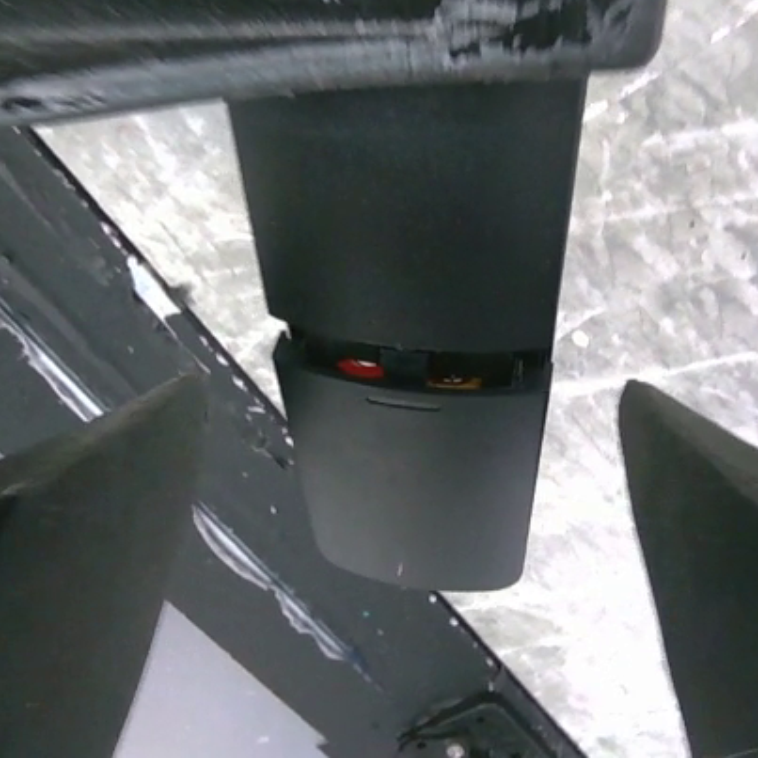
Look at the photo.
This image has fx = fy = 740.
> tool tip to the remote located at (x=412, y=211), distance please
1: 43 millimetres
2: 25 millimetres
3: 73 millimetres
3
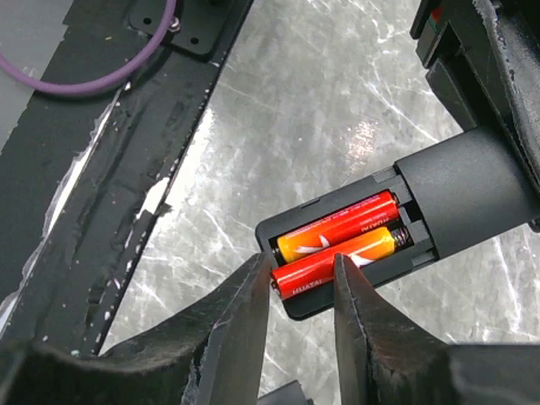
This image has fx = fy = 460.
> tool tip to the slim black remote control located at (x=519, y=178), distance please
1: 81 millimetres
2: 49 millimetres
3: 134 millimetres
1
